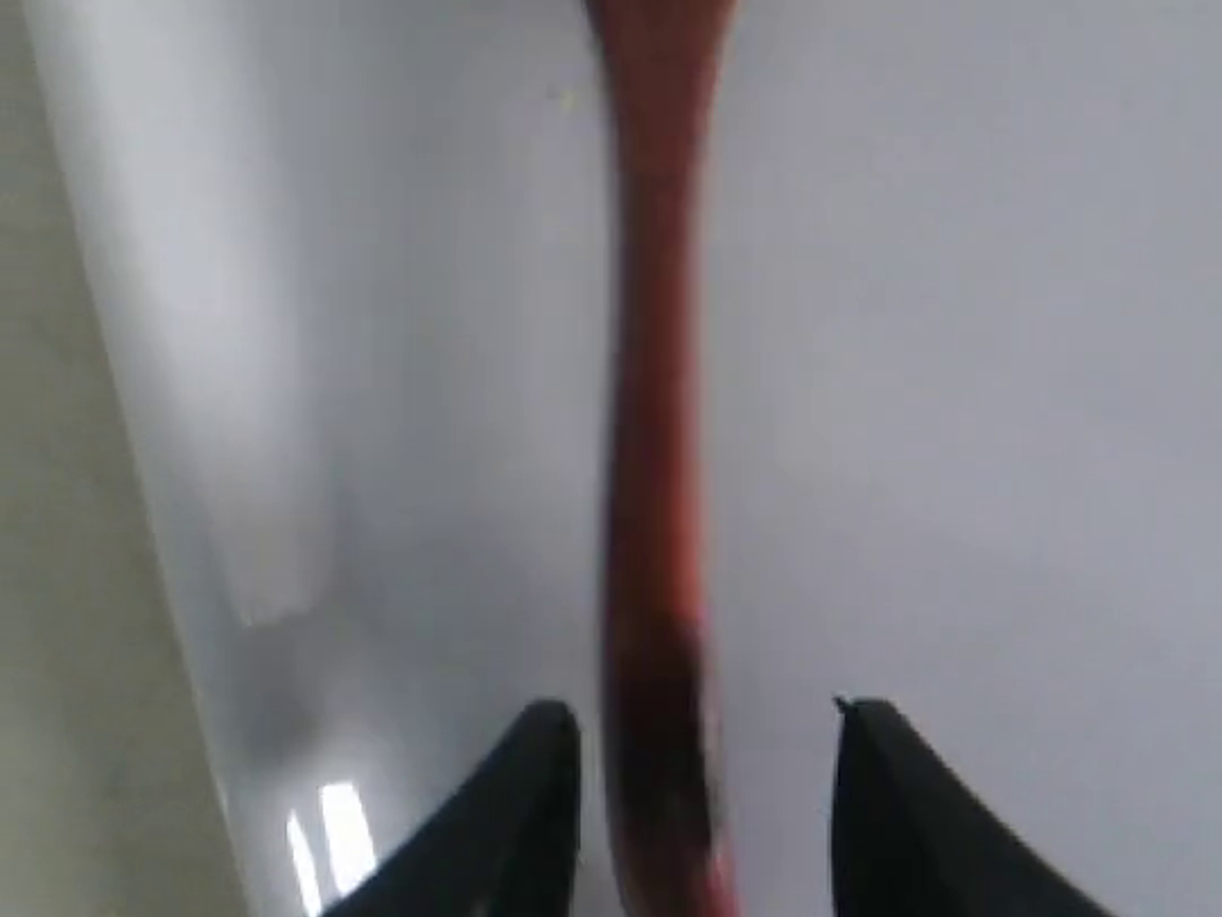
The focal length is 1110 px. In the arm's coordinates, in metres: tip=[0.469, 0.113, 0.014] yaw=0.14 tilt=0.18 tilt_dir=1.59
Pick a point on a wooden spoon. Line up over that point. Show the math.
Wooden spoon: at (660, 37)
Spot straight below the gripper: (711, 751)
Offset right in the picture: about -0.007 m
Offset up in the picture: about 0.079 m
Picture right, in the arm's axes = (cos(yaw), sin(yaw)) = (cos(0.14), sin(0.14)) = (0.990, 0.140)
Picture up, in the arm's axes = (-sin(yaw), cos(yaw)) = (-0.140, 0.990)
Move = offset right * picture right + offset up * picture up = -0.007 * (0.990, 0.140) + 0.079 * (-0.140, 0.990) = (-0.018, 0.077) m
Goal = tip + move = (0.469, 0.113) + (-0.018, 0.077) = (0.451, 0.190) m
Distance to move = sqrt((-0.018)^2 + 0.077^2) = 0.079 m
Lined up already (within 0.02 m)? 0.079 >= 0.02, so no
